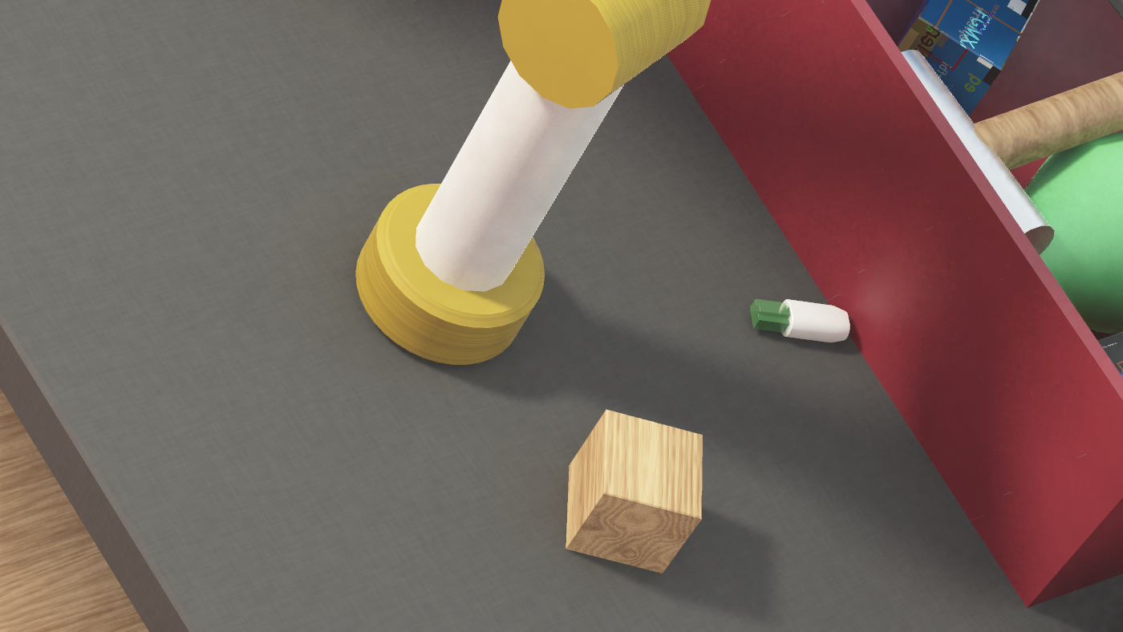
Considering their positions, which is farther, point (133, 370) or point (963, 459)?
point (963, 459)

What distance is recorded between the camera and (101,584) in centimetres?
245.7

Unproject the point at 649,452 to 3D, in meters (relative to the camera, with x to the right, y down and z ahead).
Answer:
(0.036, 0.056, 1.563)

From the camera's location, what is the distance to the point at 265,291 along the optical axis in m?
1.59

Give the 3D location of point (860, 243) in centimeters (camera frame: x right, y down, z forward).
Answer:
(13.2, -3.2, 168.5)

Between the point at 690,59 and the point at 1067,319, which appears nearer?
the point at 1067,319

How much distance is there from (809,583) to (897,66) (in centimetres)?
22.5

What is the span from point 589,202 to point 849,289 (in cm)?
12.1

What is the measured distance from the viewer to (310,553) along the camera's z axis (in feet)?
5.00

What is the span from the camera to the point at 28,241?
156.4 centimetres

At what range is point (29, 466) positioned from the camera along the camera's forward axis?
2.49 m

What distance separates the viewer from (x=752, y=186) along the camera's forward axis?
1738 mm

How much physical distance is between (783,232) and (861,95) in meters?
0.09

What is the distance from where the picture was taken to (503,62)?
1725mm

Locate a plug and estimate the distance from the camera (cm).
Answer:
(801,320), 168.2 cm

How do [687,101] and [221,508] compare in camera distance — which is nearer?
[221,508]

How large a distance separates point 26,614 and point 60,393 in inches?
36.29

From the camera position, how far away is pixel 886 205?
1.67m
